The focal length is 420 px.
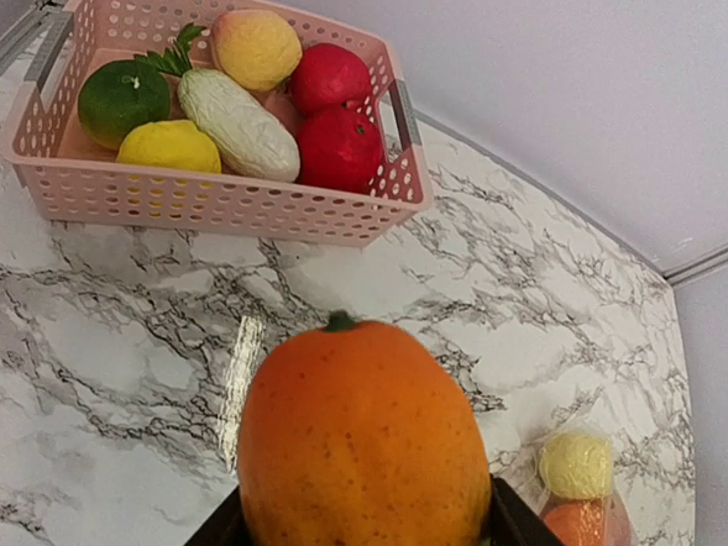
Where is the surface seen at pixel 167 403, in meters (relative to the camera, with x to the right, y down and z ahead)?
(-0.128, 0.084, 0.241)

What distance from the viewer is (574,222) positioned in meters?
0.578

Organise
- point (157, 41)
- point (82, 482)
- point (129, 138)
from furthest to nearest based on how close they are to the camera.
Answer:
point (157, 41) → point (129, 138) → point (82, 482)

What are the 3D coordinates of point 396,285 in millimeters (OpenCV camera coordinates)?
(28, 11, 367)

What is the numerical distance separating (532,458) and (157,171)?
405mm

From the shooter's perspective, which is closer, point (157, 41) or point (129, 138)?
point (129, 138)

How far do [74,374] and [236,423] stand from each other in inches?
4.47

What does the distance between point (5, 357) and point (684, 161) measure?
2.649ft

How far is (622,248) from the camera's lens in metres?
0.644

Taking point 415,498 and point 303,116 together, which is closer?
point 415,498

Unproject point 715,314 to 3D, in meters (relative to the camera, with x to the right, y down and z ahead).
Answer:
(0.724, 0.079, 0.647)

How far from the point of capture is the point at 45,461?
186mm

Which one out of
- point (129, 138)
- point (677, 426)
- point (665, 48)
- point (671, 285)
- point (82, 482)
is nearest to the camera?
point (82, 482)

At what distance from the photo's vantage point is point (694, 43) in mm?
333

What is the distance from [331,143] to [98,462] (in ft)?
0.917

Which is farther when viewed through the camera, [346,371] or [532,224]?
[532,224]

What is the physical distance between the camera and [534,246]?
1.631ft

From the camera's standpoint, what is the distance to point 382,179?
1.155 feet

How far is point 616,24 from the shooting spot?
13.72 inches

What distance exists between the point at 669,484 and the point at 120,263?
2.548 feet

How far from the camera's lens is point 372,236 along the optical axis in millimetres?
342

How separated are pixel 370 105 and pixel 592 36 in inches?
10.71

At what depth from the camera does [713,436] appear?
55.6 centimetres
